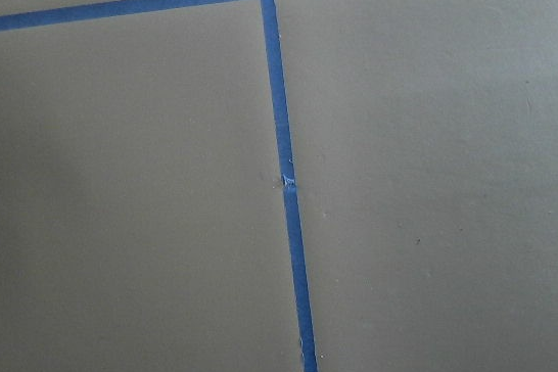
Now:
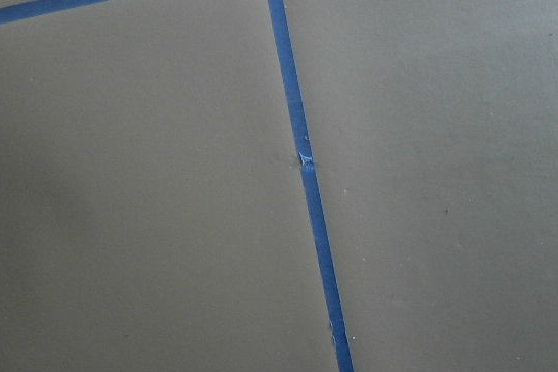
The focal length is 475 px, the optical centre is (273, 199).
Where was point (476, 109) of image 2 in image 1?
[453, 147]
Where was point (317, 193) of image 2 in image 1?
[297, 214]
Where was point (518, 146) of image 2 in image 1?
[491, 185]
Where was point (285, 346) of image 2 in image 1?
[255, 359]
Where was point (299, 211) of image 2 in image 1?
[279, 229]
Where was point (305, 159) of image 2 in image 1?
[287, 181]
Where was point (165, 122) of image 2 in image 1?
[157, 134]
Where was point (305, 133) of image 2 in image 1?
[289, 156]
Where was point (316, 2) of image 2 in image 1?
[309, 34]
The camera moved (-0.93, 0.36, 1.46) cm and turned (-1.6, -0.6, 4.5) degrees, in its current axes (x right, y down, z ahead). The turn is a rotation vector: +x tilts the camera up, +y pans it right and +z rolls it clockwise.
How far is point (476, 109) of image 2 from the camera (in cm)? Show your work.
Same point in image 1: (453, 147)
Lens distortion: small
Corrected for the turn = (453, 147) rotated by (1.6, 0.6, -4.5) degrees = (454, 119)
Disparity in x = 454 − 476 = -22 px
Pixels from centre = 454 − 273 = 181 px
Depth = (focal length × move right − pixels from centre × move ahead) / disparity = (475 × (-0.93) − 181 × 1.46) / (-22) = (-441.75 − 264.26) / (-22) = -706.01 / (-22) = 32.1 cm
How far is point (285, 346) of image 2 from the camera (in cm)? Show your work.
Same point in image 1: (255, 359)
Lens distortion: small
Corrected for the turn = (255, 359) rotated by (1.6, 0.6, -4.5) degrees = (272, 345)
Disparity in x = 272 − 285 = -13 px
Pixels from centre = 272 − 273 = -1 px
Depth = (focal length × move right − pixels from centre × move ahead) / disparity = (475 × (-0.93) − (-1) × 1.46) / (-13) = (-441.75 − (-1.46)) / (-13) = -440.29 / (-13) = 33.9 cm
